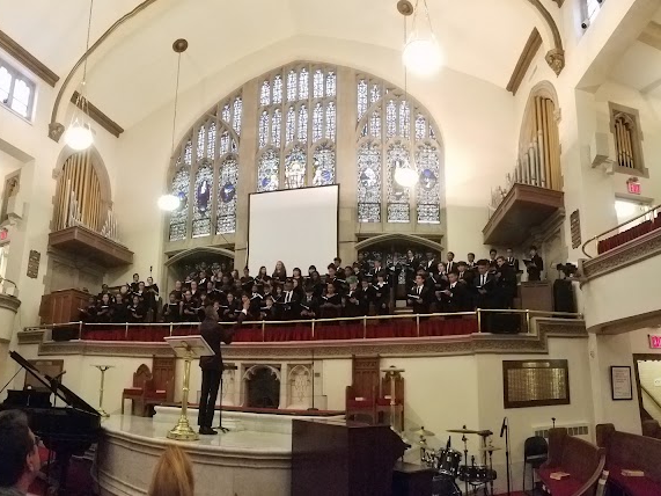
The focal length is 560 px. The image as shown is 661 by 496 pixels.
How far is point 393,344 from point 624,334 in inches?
157

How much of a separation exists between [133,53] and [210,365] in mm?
11255

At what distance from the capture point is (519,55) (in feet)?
43.0

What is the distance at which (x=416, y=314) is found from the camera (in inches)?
386

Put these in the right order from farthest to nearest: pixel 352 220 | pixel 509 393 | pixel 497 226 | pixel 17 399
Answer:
pixel 352 220 > pixel 497 226 > pixel 509 393 > pixel 17 399

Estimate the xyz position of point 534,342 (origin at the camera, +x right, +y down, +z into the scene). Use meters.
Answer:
(3.34, 1.55, 9.21)

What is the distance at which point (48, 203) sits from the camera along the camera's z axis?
14.4 meters

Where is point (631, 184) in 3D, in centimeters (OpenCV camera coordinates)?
(571, -120, 1062)

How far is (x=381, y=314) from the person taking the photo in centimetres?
1095

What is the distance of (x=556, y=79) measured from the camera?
449 inches

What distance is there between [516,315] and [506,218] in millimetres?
3090

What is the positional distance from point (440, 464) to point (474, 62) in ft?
33.7

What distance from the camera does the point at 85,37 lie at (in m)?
13.9

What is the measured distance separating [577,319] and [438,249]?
5006 mm

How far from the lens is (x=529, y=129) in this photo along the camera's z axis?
507 inches

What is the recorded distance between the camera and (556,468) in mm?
7128

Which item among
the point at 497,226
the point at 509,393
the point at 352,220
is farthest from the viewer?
the point at 352,220

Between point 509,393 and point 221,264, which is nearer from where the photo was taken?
point 509,393

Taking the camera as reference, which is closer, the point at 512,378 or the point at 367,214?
the point at 512,378

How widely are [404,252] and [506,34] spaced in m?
5.74

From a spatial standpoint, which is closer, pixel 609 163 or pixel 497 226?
pixel 609 163

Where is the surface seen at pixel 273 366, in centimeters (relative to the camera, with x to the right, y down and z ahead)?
(-109, 228, 1083)

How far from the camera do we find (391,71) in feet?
50.4
